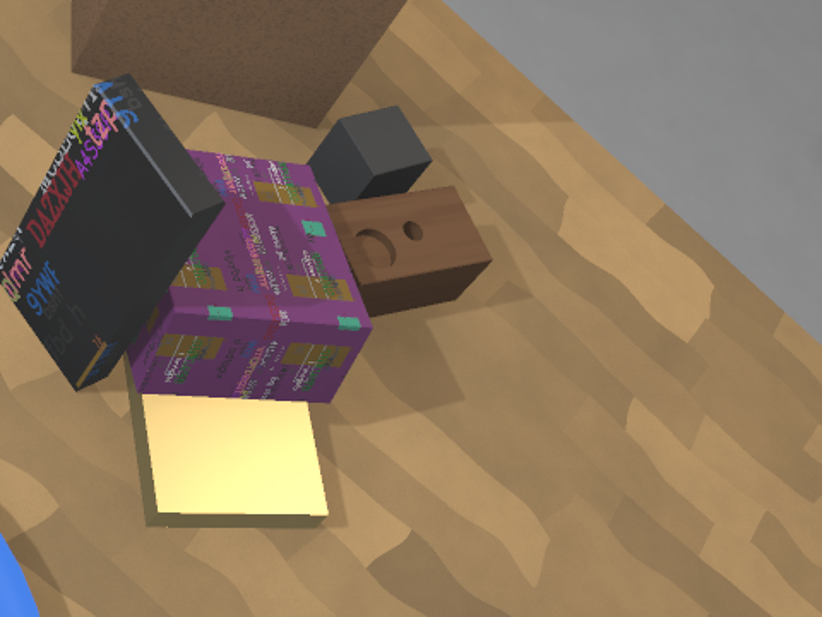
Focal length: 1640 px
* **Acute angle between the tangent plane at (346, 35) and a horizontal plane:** 90°
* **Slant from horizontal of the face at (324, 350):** 77°
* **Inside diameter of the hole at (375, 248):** 2 cm
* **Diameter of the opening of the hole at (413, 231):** 1 cm
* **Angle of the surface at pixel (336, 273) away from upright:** 77°
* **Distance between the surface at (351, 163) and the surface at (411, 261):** 5 cm
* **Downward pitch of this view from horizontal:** 47°
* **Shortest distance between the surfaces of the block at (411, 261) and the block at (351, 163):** 1 cm
